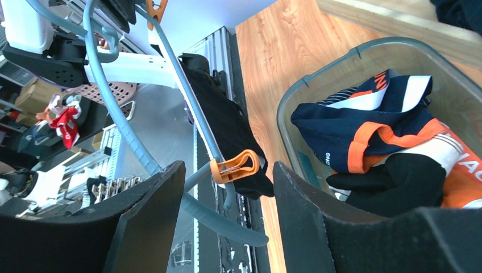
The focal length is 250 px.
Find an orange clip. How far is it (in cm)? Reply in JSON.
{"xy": [235, 172], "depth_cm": 16.9}
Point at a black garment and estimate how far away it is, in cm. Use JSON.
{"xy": [399, 187], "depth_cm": 27.1}
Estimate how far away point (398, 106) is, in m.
0.32
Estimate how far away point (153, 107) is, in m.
0.84
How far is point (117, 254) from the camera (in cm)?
6.6
